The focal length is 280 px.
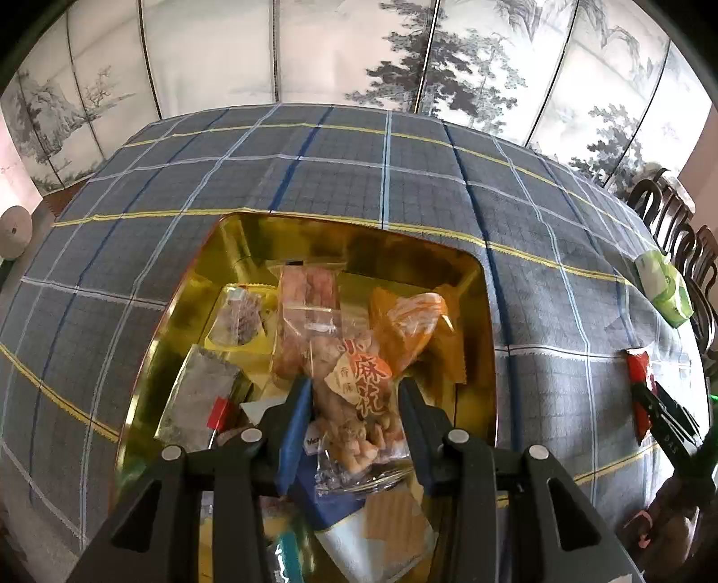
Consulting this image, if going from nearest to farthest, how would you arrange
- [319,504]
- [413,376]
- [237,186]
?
[319,504]
[413,376]
[237,186]

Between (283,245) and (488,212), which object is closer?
(283,245)

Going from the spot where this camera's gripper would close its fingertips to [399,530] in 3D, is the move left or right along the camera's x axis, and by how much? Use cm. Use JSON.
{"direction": "right", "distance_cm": 2.3}

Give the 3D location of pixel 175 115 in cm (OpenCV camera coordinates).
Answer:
(-69.6, -76.1, 69.8)

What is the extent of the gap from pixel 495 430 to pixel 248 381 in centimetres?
12.9

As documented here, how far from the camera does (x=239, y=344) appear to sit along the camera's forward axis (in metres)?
0.149

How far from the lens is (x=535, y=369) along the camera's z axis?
0.581 ft

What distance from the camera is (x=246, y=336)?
0.152m

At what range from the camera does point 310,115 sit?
369mm

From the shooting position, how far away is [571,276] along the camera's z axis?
0.235 meters

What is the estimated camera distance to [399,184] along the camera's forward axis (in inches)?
10.75

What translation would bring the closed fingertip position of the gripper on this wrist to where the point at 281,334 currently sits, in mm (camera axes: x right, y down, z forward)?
(-41, -21, 23)

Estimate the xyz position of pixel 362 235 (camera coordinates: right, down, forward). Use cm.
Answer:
(0.6, -4.7, 16.9)

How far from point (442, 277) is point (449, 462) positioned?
0.447 feet

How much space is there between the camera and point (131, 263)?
0.198 meters

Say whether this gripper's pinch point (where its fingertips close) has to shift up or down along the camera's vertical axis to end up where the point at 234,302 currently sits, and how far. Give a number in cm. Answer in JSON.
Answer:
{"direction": "up", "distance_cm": 4.0}

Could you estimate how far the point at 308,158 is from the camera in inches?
11.36

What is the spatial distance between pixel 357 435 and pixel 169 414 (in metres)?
0.102

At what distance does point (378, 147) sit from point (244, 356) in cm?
30.8

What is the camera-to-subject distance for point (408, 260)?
17.8cm

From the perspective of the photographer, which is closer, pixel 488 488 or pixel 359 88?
pixel 488 488

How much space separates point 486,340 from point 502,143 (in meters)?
0.475

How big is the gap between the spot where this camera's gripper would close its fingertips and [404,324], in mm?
39

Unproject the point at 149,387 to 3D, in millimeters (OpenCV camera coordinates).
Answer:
(-107, 41, 111)

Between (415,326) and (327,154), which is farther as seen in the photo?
(327,154)

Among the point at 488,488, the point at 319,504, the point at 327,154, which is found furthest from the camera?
the point at 327,154

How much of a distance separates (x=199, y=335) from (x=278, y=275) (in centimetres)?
6.7
